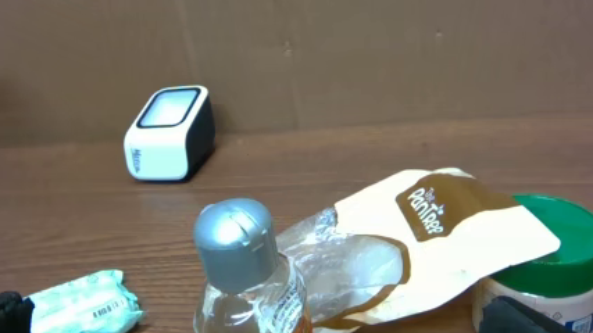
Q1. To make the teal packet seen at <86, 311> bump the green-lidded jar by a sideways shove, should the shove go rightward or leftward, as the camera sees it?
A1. Rightward.

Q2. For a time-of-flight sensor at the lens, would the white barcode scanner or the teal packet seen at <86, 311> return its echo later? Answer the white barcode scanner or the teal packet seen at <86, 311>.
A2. The white barcode scanner.

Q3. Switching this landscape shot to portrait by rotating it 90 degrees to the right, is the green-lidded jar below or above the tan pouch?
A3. Below.

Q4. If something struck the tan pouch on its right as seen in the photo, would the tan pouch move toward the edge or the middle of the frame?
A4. The middle.

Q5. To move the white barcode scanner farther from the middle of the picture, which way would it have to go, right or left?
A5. Left.

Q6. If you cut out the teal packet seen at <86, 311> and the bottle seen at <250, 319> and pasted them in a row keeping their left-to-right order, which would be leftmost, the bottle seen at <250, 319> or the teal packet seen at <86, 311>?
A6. The teal packet.

